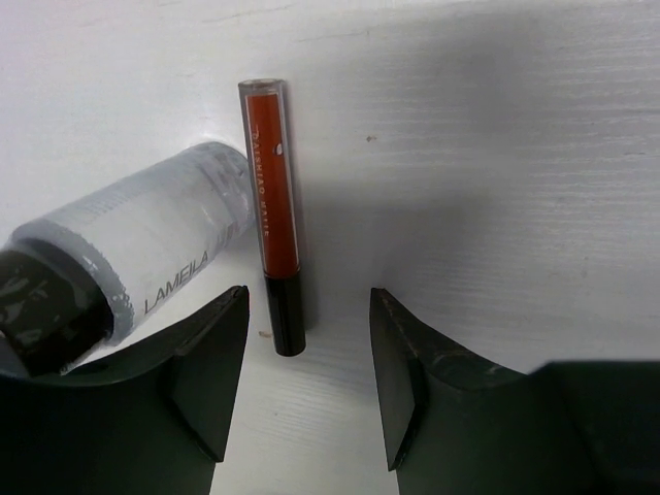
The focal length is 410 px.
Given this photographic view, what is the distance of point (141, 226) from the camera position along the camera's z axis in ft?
0.33

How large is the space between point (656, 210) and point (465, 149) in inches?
2.06

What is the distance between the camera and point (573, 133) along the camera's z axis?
105mm

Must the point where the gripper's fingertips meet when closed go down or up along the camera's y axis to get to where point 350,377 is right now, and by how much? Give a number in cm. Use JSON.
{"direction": "down", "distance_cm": 3.9}

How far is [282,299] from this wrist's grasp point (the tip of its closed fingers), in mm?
10

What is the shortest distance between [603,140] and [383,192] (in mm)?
60

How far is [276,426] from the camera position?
21.5 cm

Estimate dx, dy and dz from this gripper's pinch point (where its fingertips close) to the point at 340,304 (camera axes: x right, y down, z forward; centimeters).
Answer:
(1.3, 0.4, 0.9)

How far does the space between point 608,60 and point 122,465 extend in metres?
0.13

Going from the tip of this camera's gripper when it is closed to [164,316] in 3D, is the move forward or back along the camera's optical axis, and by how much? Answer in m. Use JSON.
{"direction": "forward", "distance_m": 0.051}

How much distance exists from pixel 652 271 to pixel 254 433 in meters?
0.20

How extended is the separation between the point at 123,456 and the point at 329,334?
0.11 metres

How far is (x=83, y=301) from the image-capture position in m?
0.08

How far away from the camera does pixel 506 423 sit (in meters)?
0.04

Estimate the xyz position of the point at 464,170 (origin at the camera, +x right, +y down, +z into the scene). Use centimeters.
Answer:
(4.2, -2.4, 11.9)

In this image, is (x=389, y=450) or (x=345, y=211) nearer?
(x=389, y=450)

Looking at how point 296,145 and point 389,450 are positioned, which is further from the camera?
point 296,145

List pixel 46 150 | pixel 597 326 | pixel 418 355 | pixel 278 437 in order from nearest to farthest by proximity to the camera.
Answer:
pixel 418 355
pixel 597 326
pixel 46 150
pixel 278 437

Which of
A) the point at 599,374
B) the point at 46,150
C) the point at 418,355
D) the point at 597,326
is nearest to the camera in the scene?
the point at 599,374

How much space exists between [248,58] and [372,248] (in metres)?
0.07

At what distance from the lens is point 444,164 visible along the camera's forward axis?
0.393ft

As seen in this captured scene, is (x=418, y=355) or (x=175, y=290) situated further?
(x=175, y=290)

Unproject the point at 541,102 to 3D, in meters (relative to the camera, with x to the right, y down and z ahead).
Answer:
(0.057, -0.038, 0.104)

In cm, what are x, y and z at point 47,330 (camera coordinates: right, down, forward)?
(-5.3, 1.5, 7.8)

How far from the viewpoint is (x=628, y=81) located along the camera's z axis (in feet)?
0.31

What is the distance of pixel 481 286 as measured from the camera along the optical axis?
0.442 feet

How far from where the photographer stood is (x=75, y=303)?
3.25 inches
